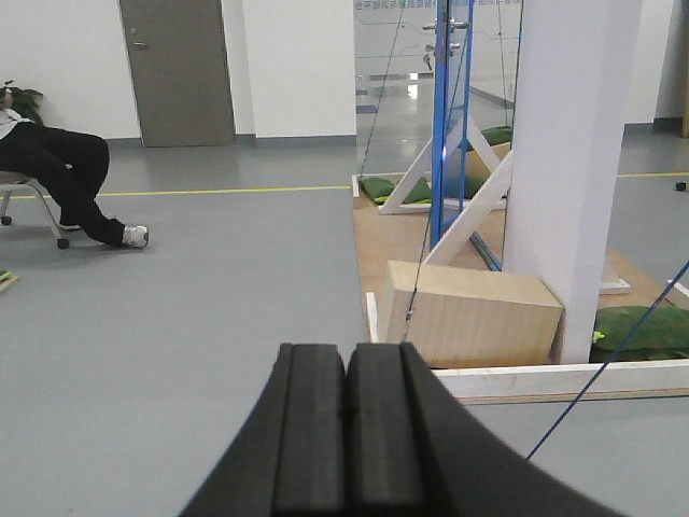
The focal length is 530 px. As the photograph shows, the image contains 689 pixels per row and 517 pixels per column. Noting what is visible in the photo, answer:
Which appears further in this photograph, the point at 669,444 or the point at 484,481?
the point at 669,444

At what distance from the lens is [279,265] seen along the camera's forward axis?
2.52 meters

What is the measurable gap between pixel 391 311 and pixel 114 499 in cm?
82.2

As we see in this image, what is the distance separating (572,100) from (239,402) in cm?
125.7

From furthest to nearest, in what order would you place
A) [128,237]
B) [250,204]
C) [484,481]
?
[250,204]
[128,237]
[484,481]

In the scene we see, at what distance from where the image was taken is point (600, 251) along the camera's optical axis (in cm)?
142.5

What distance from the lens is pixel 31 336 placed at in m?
1.98

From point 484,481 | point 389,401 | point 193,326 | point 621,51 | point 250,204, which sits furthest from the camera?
point 250,204

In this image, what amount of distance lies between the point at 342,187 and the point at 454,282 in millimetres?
2241

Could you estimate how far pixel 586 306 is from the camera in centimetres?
149.1

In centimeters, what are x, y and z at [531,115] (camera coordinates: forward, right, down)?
(173.7, 61.1, -40.8)

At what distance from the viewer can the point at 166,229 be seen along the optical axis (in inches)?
120.06

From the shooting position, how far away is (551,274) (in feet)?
5.24

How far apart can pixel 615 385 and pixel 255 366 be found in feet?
3.54

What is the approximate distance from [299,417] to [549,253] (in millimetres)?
1643

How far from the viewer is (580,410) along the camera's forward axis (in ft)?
4.85

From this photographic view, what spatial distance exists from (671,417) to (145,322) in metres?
1.75

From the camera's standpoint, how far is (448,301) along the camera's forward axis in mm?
1494

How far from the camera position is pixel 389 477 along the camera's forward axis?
0.09 m

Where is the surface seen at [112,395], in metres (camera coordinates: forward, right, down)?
(1.624, -0.696, 0.468)

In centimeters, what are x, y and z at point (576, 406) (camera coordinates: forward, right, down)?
(148.3, 64.6, 45.8)

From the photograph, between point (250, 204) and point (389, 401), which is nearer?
point (389, 401)

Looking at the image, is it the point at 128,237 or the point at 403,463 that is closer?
the point at 403,463
